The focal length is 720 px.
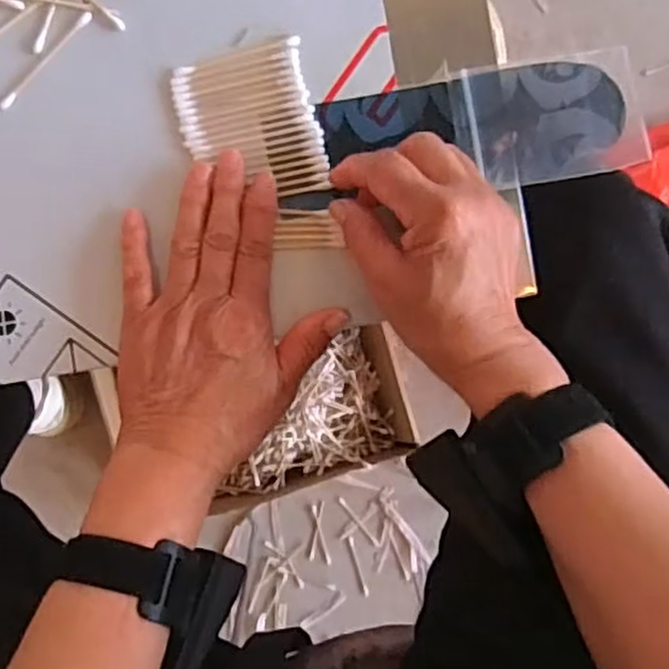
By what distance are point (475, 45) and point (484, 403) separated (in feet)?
0.662

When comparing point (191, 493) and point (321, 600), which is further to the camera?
point (321, 600)

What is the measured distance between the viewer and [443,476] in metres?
0.368

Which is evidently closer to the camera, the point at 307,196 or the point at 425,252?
the point at 425,252

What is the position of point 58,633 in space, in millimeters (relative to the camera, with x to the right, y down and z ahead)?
(-118, 127, 303)

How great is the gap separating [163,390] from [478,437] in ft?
0.516

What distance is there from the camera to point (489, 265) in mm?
345

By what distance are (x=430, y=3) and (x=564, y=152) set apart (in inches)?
4.34

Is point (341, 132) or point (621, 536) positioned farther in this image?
point (341, 132)

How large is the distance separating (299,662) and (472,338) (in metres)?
0.232

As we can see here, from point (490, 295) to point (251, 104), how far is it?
16.8cm

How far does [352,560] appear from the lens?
2.799 ft

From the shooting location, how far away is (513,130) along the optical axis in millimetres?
399

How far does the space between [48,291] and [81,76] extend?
0.121 metres

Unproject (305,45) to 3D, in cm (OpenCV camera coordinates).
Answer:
(-1.7, -16.0, 39.7)

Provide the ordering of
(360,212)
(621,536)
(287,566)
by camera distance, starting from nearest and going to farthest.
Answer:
(621,536) → (360,212) → (287,566)

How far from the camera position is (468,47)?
1.314ft

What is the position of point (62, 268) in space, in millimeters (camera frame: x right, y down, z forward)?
(-153, -37, 394)

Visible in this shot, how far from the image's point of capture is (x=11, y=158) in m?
0.389

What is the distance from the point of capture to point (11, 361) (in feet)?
1.284

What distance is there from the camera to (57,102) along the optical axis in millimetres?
388

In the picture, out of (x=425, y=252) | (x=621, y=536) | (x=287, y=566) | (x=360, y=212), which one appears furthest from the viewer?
(x=287, y=566)

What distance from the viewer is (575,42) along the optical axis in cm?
85.6
